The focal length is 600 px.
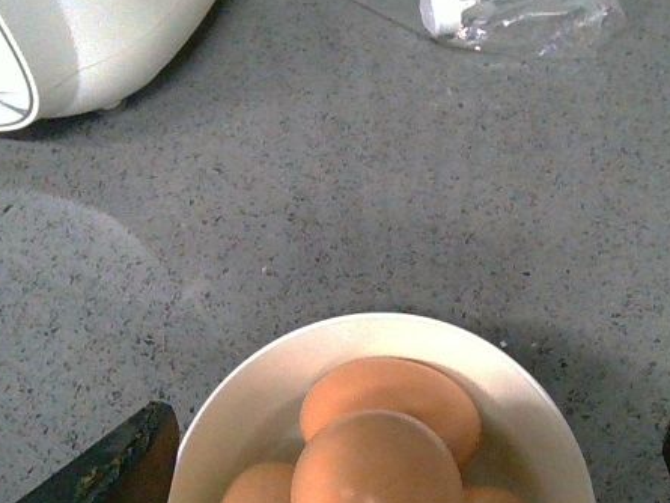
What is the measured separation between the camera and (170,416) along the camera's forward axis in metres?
0.10

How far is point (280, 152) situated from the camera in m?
0.30

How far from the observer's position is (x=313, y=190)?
0.29 metres

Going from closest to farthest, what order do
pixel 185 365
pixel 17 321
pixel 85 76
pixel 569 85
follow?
pixel 185 365
pixel 17 321
pixel 85 76
pixel 569 85

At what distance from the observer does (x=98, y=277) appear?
0.889 feet

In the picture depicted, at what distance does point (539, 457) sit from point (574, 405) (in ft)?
0.17

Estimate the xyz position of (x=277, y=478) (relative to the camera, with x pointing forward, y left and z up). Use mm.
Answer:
(174, 17, -67)

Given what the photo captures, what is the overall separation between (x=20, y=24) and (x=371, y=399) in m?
0.21

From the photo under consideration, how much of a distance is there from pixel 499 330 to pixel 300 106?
162 mm

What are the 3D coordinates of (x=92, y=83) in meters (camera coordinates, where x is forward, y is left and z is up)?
(0.293, 0.114, 0.079)

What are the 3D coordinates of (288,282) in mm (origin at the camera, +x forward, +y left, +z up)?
(257, 20, -13)

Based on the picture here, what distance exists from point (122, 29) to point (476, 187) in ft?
0.59

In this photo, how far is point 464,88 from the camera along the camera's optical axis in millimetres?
316

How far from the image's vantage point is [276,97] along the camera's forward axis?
1.075ft

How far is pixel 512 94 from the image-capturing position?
1.016 feet

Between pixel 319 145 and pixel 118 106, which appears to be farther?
pixel 118 106

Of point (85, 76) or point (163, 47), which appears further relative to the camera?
point (163, 47)

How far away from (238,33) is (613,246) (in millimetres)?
244

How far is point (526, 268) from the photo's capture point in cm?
24.7

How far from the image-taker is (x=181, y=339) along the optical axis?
247 mm

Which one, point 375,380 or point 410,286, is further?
point 410,286

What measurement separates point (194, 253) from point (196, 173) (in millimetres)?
49

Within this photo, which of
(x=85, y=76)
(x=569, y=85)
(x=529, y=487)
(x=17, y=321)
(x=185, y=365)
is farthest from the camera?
(x=569, y=85)
